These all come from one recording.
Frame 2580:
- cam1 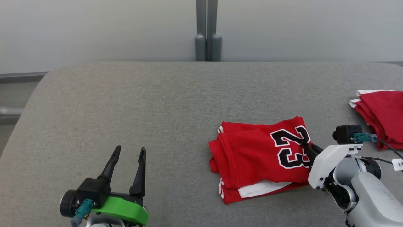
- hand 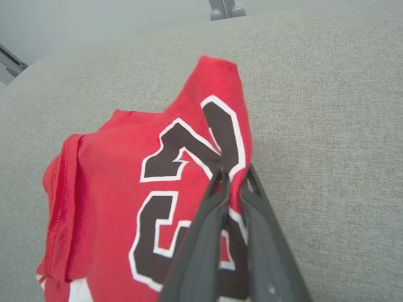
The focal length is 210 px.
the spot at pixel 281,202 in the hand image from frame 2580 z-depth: 15.2cm
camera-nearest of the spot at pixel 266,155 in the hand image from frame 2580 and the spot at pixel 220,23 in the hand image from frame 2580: the spot at pixel 266,155 in the hand image from frame 2580
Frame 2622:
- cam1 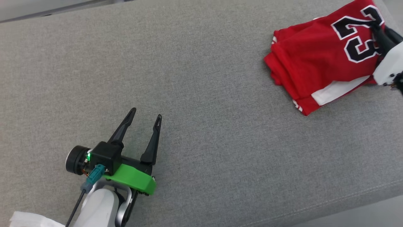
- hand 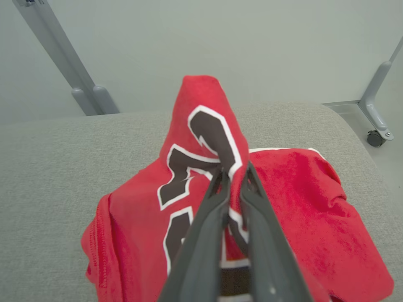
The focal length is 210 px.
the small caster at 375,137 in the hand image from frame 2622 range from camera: 68.8cm
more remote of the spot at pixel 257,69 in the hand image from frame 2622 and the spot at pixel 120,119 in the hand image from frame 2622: the spot at pixel 257,69 in the hand image from frame 2622
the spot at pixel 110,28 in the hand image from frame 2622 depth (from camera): 55.2cm
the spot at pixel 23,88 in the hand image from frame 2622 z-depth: 68.6cm
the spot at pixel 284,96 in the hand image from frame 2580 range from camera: 19.6cm
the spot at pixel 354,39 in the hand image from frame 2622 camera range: 56.8cm
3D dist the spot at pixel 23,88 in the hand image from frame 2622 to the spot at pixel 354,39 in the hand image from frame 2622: 103.1cm
